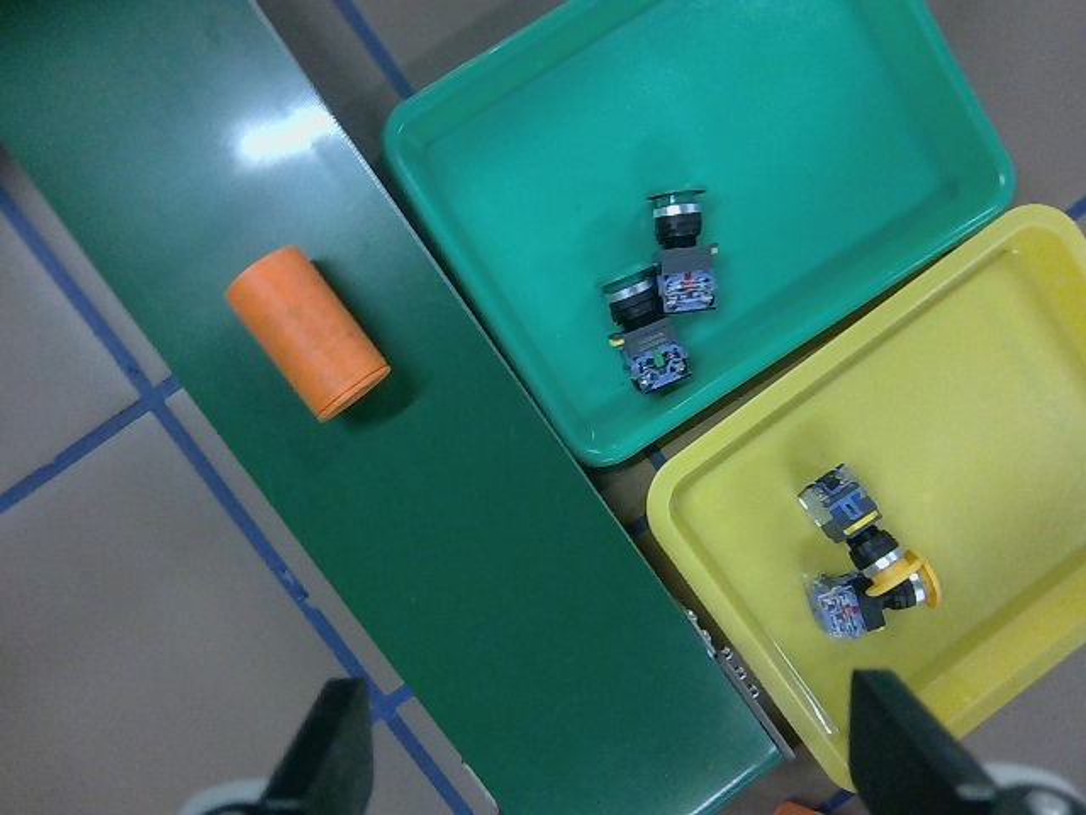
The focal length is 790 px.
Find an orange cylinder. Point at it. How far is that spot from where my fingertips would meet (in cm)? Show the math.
Where the fingertips would meet: pixel (604, 691), depth: about 16.0 cm
Orange cylinder: pixel (280, 296), depth: about 39.3 cm
Ahead = object depth - fingertip depth = 39.3 - 16.0 = 23.3 cm
Right of the fingertips: about -14.4 cm
Down from the fingertips: about -11.3 cm
Distance = sqrt(ahead^2 + right^2 + down^2) = sqrt(23.3^2 + (-14.4)^2 + (-11.3)^2) = 29.6 cm
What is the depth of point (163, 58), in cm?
41.3
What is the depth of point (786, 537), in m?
0.527
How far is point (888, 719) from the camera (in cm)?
12.8
